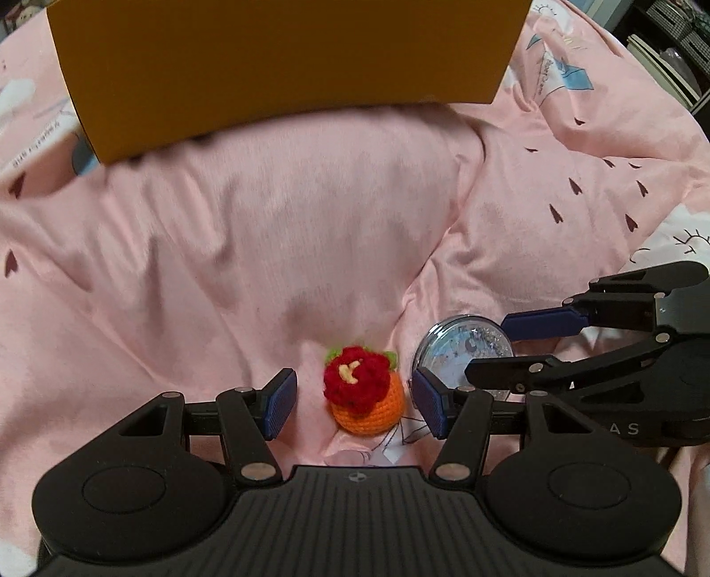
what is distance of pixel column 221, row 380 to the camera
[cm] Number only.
15.3
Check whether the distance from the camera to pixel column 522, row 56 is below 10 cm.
no
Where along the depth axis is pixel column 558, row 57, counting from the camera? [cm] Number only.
27.0
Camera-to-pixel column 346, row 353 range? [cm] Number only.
16.6
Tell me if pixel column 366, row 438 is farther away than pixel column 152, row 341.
yes
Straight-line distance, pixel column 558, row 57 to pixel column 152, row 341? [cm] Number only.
48.7
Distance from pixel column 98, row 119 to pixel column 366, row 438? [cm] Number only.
23.7
